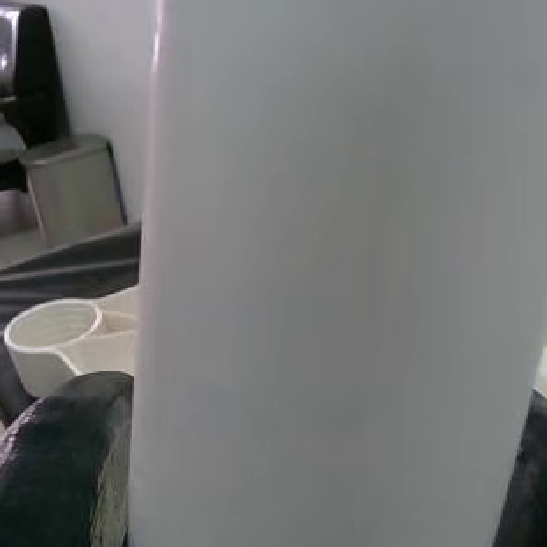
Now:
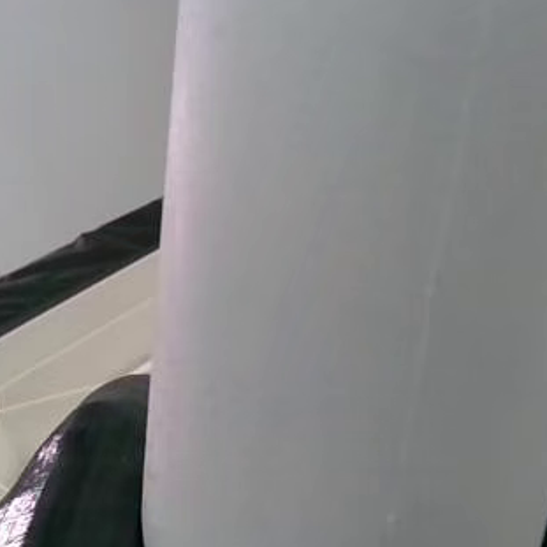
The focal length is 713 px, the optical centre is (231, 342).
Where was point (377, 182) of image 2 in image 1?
out of view
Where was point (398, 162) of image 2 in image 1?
out of view
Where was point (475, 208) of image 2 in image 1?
out of view
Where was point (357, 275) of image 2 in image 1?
out of view
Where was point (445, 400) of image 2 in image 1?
out of view
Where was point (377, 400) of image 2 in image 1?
out of view
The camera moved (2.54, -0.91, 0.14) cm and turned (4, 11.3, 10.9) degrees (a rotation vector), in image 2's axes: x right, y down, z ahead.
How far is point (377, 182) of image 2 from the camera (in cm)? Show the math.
Same point in image 1: out of view, so can't triangulate
Depth by eye ~ 5.3 cm
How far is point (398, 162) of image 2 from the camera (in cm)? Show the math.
Same point in image 1: out of view, so can't triangulate
Depth by eye ~ 5.3 cm
